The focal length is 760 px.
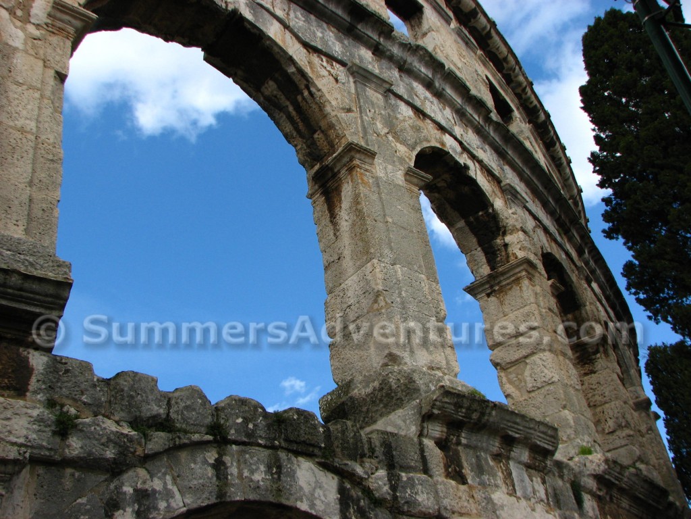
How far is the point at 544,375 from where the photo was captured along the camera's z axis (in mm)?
6926

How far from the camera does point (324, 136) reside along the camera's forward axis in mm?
6441

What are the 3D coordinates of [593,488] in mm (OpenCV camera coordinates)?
(2009, 1851, 6121)

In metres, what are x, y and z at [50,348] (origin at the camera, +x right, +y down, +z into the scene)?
(-1.37, 0.41, 3.52)

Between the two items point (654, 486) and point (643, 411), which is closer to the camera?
point (654, 486)

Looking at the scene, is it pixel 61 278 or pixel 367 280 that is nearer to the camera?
pixel 61 278

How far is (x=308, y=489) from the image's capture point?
3.92 m

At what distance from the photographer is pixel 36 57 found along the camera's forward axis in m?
4.57

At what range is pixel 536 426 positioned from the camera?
17.7 ft

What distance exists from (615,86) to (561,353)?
4827 millimetres

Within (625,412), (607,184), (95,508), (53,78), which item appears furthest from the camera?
(607,184)

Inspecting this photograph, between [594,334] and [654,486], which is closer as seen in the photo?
[654,486]

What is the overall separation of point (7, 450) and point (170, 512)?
0.76 meters

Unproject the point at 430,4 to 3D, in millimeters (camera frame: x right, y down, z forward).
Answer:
(1108, -3332, 9883)

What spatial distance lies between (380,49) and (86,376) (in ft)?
16.8

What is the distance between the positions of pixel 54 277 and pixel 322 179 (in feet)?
10.1

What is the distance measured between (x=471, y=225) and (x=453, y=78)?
1.66 m

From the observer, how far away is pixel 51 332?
3.53 m

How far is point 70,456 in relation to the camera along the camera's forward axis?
3.25m

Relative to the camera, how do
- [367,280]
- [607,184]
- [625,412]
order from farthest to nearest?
[607,184] → [625,412] → [367,280]

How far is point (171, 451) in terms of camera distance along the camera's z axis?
11.7 ft

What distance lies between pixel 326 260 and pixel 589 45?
7353 mm

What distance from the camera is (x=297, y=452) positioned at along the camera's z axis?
4.01 m
